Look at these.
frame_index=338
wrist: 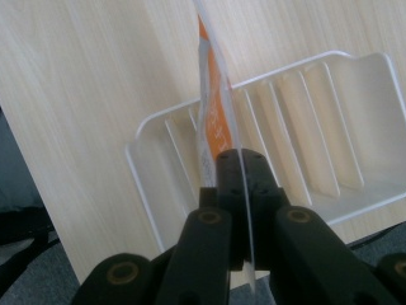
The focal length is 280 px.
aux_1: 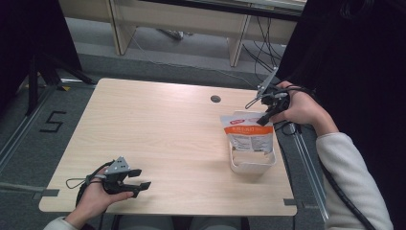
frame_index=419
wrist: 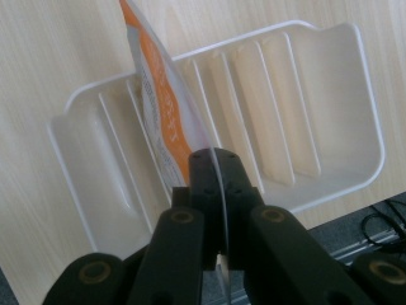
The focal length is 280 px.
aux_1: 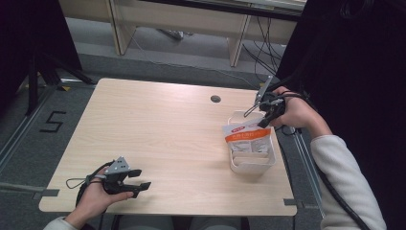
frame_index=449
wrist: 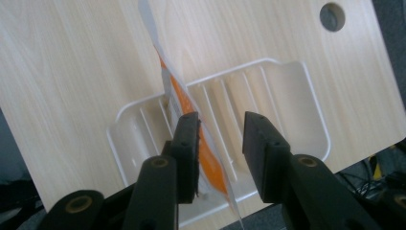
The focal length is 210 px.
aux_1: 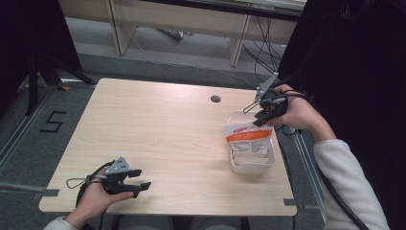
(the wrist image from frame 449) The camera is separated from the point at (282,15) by three hundred twenty-eight millimetres.
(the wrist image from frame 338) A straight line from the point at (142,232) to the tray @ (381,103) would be two hundred seventy-five millimetres long.
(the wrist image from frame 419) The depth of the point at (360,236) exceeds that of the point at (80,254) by eight hundred fifteen millimetres.
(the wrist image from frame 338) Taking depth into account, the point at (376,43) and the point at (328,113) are one hundred four millimetres apart.
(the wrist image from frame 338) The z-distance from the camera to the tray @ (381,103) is two hundred thirty-nine millimetres.
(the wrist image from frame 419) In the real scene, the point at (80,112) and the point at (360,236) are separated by one thousand one hundred sixty millimetres, point to point.
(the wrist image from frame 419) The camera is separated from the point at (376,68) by three hundred six millimetres.
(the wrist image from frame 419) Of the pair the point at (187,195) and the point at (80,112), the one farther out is the point at (80,112).
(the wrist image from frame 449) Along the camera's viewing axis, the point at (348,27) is three hundred forty-seven millimetres out.
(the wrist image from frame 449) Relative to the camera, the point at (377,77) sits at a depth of three hundred fifty-seven millimetres.
